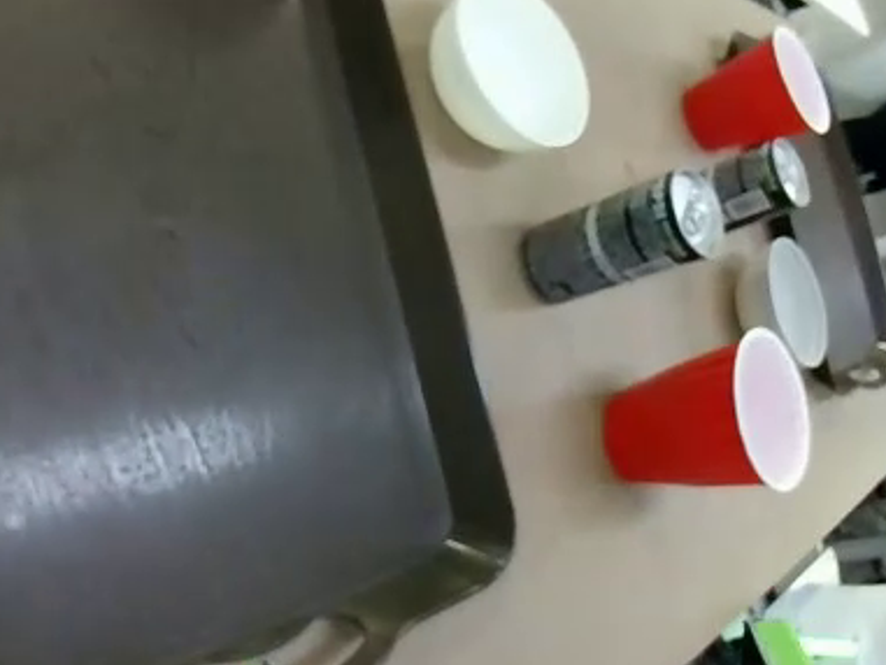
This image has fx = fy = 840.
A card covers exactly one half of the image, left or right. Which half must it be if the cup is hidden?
right
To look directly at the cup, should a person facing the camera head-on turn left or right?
left
